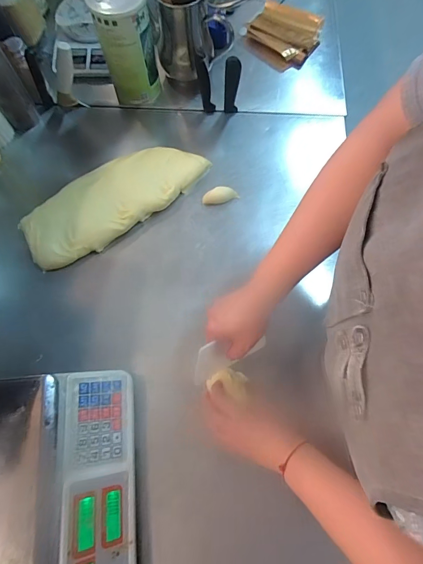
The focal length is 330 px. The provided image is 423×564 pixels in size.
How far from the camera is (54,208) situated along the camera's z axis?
58.4cm

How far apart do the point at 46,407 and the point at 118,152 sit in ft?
1.865

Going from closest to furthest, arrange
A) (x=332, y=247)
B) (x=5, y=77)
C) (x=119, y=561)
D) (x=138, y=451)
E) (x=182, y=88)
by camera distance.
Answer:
1. (x=332, y=247)
2. (x=119, y=561)
3. (x=138, y=451)
4. (x=5, y=77)
5. (x=182, y=88)

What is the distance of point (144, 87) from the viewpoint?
66.9 cm

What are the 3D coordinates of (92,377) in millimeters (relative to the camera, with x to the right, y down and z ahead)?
(-175, 140, 487)

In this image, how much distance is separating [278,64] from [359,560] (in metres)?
0.873

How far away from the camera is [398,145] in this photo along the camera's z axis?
26.0 cm

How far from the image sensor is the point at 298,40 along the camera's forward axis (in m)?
0.754

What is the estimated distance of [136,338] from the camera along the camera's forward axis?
0.589 metres

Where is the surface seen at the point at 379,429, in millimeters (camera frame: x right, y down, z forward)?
(108, 95, 212)

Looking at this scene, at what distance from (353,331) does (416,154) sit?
13.4 cm

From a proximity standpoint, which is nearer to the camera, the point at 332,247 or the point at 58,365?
the point at 332,247

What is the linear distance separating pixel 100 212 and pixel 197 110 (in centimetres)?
32.6

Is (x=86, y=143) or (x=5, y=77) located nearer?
(x=5, y=77)

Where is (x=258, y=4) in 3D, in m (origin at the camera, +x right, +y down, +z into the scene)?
(0.110, -0.644, 0.766)

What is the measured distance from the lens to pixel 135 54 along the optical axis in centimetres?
59.9

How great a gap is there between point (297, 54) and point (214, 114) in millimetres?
237

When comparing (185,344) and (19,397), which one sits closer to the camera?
(19,397)

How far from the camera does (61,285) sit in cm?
58.2

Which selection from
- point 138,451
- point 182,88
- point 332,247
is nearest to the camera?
point 332,247

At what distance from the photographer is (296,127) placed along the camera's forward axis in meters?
0.714

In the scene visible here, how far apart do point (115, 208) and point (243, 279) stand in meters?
0.269

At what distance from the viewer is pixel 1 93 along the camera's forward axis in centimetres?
59.8
